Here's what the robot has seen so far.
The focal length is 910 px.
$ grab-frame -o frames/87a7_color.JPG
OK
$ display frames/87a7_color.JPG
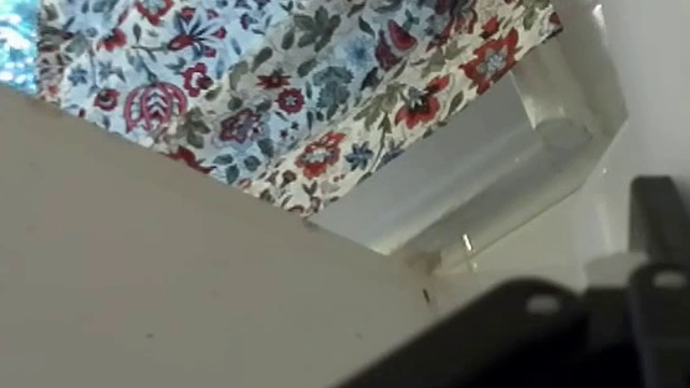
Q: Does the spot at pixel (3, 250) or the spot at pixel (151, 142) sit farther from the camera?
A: The spot at pixel (151, 142).
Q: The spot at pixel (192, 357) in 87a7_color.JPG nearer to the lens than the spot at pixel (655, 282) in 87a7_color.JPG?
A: No.
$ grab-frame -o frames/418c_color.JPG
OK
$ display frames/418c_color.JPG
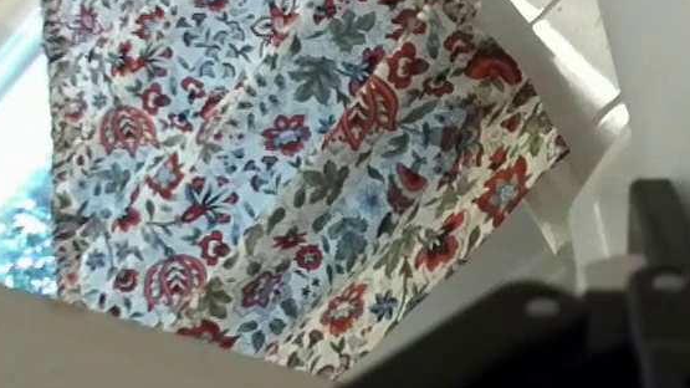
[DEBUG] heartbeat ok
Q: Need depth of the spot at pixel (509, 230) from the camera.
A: 21.4 in.
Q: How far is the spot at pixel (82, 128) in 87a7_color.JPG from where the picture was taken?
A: 15.9 in.
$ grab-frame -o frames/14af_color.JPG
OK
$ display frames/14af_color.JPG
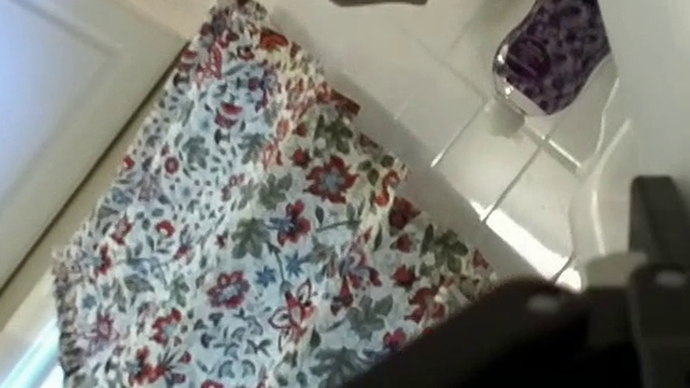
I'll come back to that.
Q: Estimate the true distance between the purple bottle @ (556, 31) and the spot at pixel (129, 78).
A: 57.9 in.
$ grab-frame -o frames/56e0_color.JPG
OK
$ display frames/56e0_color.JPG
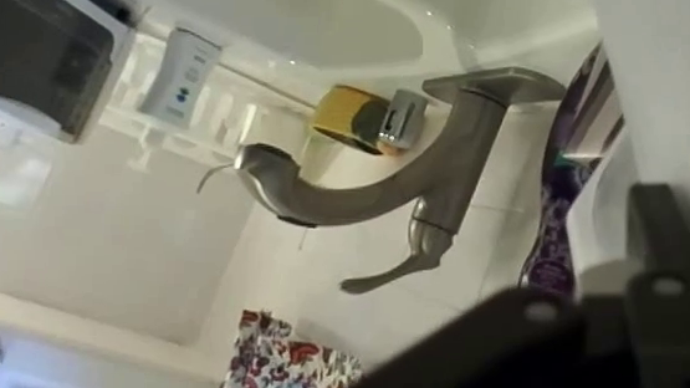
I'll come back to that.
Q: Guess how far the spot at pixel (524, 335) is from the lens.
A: 4.4 in.
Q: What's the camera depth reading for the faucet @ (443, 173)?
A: 34.3 in.
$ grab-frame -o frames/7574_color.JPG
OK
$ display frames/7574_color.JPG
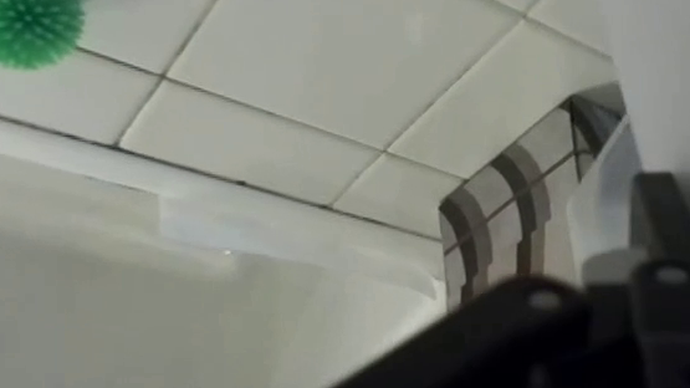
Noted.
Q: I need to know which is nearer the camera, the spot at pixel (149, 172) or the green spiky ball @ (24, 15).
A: The green spiky ball @ (24, 15).
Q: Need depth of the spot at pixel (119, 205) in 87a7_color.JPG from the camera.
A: 15.6 in.
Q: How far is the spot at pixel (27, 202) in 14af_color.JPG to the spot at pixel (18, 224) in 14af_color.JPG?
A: 2.3 in.
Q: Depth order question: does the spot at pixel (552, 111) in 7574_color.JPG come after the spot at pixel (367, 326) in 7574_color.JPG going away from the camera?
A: No.
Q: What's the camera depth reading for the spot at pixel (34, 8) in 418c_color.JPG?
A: 62.3 in.
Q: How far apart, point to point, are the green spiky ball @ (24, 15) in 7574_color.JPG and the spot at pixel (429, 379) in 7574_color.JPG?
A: 10.9 in.
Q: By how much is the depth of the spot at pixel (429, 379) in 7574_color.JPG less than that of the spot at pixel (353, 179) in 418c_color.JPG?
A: 21.6 in.
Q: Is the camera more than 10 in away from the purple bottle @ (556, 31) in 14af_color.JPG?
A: Yes.
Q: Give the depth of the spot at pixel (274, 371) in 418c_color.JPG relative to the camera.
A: 17.9 in.
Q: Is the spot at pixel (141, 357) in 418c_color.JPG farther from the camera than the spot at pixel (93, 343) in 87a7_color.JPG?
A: Yes.
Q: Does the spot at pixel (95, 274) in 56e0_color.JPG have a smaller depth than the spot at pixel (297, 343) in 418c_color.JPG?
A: No.
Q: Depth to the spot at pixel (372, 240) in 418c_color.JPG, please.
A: 25.4 in.
